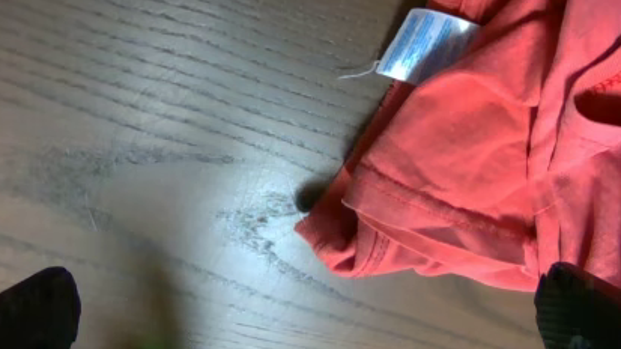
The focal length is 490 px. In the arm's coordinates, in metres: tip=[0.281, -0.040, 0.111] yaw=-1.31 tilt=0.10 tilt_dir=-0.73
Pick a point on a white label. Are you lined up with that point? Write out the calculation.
White label: pixel (426, 42)
Spot straight below the gripper: (284, 85)
Offset right in the image ~ 0.058 m
Offset up in the image ~ 0.020 m
Image right, in the arm's axes = (cos(yaw), sin(yaw)) = (cos(-1.31), sin(-1.31)) = (0.258, -0.966)
Image up, in the arm's axes = (-sin(yaw), cos(yaw)) = (0.966, 0.258)
Move = offset right * image right + offset up * image up = 0.058 * (0.258, -0.966) + 0.020 * (0.966, 0.258) = (0.034, -0.051) m
Target = tip + move = (0.281, -0.040) + (0.034, -0.051) = (0.315, -0.091) m
Length of the move = sqrt(0.034**2 + (-0.051)**2) = 0.061 m
Lined up (within 0.02 m)? 0.061 >= 0.02, so no
